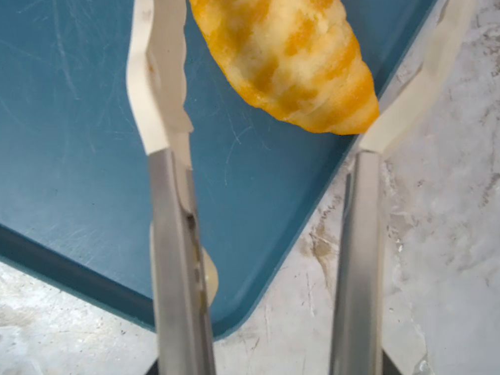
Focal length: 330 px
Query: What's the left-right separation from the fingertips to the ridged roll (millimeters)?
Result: 4 mm to the right
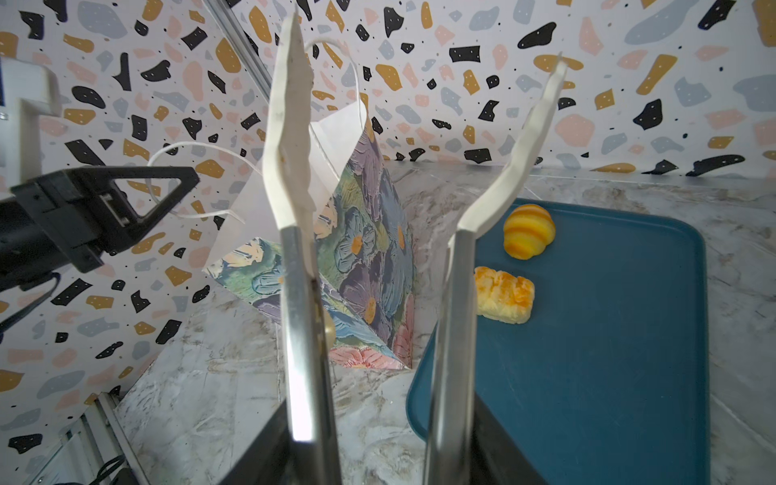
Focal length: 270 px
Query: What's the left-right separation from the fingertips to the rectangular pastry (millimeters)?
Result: 158 mm to the right
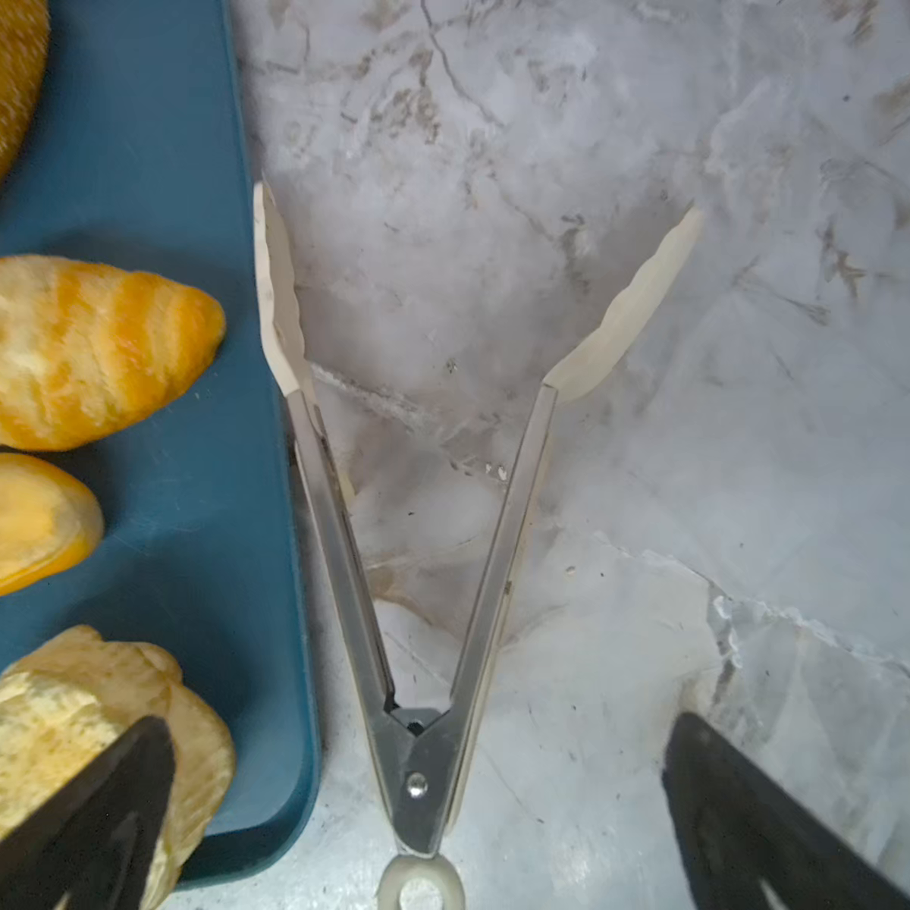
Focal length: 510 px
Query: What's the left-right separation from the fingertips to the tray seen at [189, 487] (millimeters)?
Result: 90 mm to the left
